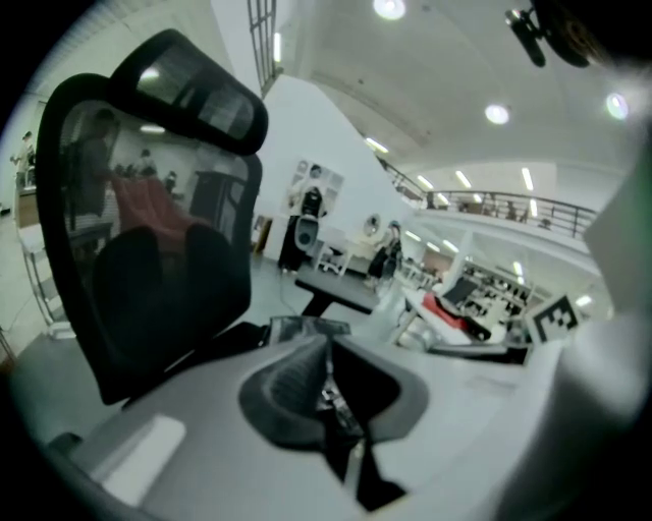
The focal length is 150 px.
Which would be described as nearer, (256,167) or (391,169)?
(256,167)

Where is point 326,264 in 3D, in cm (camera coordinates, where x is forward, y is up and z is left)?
(311.3, -6.9, 1.7)

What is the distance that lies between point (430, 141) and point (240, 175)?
25.570 feet

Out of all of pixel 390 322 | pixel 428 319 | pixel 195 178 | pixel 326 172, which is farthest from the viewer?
pixel 326 172

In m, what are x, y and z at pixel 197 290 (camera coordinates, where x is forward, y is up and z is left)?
(0.285, -0.068, 0.296)

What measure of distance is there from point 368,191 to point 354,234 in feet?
3.264

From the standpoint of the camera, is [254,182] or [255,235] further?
[255,235]

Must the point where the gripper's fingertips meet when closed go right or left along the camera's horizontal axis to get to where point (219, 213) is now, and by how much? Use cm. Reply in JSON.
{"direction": "left", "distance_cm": 27.0}

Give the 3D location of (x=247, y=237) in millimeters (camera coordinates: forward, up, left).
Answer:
(420, 68, 236)

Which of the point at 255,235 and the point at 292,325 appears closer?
the point at 292,325

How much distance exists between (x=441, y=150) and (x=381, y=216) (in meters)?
5.165

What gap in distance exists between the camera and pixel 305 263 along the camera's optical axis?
10.142 ft

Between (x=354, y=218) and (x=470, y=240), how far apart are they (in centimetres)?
344.9

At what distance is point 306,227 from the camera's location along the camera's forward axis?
2.015 m

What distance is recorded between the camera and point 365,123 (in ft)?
17.621

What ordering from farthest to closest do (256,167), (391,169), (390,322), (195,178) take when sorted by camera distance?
(391,169) → (390,322) → (256,167) → (195,178)

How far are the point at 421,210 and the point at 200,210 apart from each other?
21.406 ft

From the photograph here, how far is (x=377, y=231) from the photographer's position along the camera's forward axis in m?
3.534

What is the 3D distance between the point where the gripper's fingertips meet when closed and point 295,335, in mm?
268

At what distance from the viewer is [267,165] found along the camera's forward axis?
2355 millimetres

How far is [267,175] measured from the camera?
2399 mm

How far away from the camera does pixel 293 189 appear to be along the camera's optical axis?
2575mm

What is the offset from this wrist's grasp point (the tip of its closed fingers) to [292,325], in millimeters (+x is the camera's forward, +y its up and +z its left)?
(240, -102, 91)

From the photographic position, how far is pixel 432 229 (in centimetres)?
521.2

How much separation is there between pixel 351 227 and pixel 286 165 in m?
1.796

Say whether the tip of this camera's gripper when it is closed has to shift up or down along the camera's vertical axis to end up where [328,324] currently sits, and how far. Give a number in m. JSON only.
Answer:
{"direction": "down", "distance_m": 0.123}

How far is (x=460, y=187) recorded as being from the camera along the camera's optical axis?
19.814 feet
